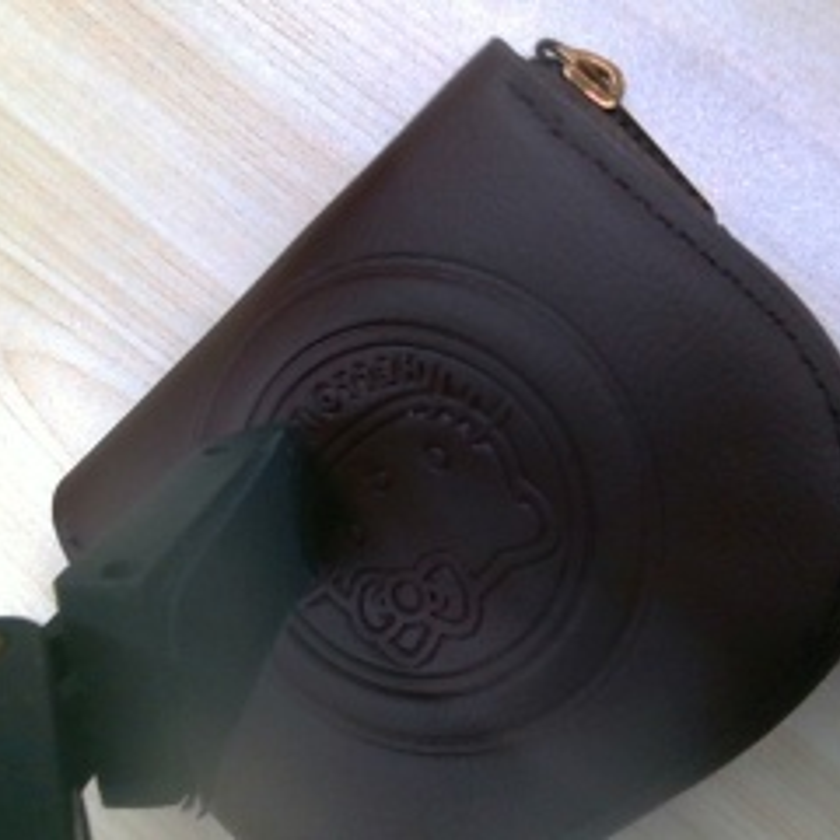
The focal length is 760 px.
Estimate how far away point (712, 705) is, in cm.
9.0
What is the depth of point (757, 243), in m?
0.110
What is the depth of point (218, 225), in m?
0.131
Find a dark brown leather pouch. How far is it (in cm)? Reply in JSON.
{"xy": [554, 379], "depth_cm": 8.8}
